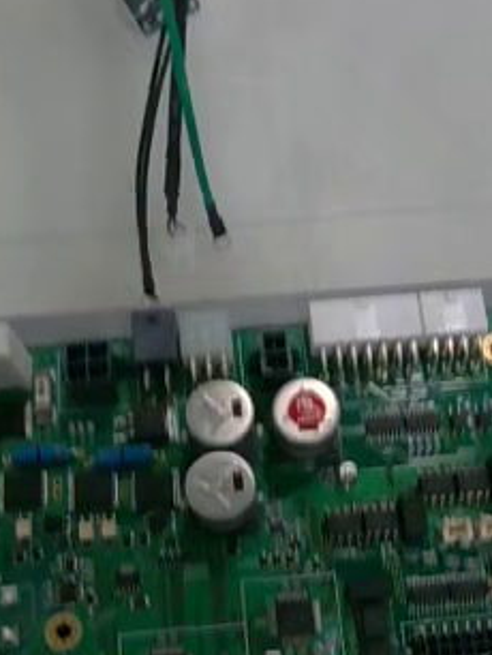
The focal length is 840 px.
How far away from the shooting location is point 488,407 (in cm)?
23.3

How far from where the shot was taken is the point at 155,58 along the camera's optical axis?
0.478m

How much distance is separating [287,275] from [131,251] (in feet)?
0.251

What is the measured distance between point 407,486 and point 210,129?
282 millimetres

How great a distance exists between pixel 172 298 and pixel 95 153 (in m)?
0.095

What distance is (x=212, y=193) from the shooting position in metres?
0.434

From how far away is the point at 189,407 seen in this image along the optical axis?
0.729ft

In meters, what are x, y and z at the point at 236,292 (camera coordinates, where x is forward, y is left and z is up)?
(0.410, 0.004, 0.016)

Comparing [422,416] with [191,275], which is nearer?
[422,416]

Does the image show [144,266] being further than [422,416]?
Yes

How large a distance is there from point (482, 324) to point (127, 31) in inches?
12.85

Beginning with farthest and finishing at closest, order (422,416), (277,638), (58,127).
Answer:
(58,127) > (422,416) > (277,638)

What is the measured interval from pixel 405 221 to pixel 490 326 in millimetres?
192

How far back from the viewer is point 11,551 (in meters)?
0.220

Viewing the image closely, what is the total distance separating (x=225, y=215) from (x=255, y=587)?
0.817 ft

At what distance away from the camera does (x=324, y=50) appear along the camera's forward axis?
483 millimetres

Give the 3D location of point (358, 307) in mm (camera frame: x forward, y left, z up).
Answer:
(237, -31, 5)

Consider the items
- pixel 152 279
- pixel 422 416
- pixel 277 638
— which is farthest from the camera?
pixel 152 279

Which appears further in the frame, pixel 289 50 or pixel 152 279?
pixel 289 50

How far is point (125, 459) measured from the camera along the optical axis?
228 mm

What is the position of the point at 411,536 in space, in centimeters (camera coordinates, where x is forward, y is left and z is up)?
(21.5, -4.4, -5.5)

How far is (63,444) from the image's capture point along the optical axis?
9.05 inches

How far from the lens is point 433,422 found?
23.1cm
